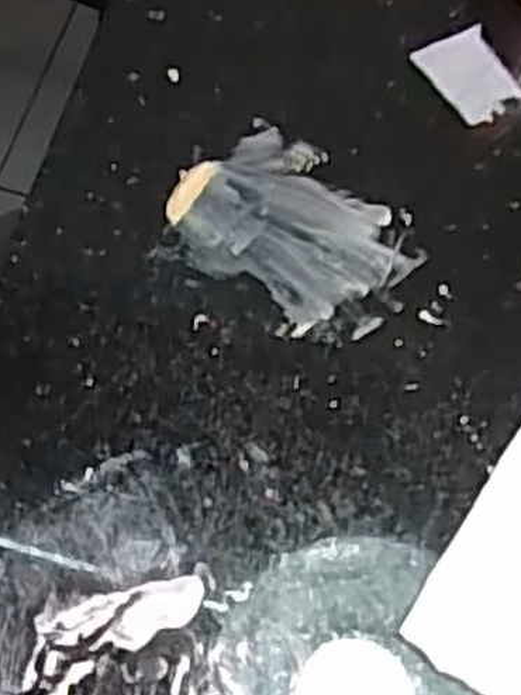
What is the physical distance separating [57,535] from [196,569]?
0.031m

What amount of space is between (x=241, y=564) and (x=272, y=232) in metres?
0.085

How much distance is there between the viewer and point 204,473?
22.0 cm

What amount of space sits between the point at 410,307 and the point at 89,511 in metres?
0.094

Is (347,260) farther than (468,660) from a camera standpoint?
Yes

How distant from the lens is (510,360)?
0.239 m

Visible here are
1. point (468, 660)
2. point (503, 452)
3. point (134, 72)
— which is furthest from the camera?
point (134, 72)

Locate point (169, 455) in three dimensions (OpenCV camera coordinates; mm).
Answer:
(-21, 24, 220)

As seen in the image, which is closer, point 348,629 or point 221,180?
point 348,629

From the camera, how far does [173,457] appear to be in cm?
22.0

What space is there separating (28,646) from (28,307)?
79 mm

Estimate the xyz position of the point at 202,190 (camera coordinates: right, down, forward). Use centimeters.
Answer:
(-1.5, -4.1, 24.9)

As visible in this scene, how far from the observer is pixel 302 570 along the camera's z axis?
213mm

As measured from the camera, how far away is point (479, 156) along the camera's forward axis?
0.265m

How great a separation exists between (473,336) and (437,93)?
7.4 centimetres

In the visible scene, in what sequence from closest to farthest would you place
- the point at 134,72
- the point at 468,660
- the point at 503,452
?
the point at 468,660 < the point at 503,452 < the point at 134,72

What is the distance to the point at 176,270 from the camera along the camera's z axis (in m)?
0.240

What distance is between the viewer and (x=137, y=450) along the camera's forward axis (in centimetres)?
22.0

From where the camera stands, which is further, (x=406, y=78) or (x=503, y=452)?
(x=406, y=78)

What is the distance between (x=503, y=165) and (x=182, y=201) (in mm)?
89

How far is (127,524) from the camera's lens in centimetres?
21.3

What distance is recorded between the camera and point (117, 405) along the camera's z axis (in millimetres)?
224

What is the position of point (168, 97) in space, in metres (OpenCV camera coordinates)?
(-0.026, -0.070, 0.264)
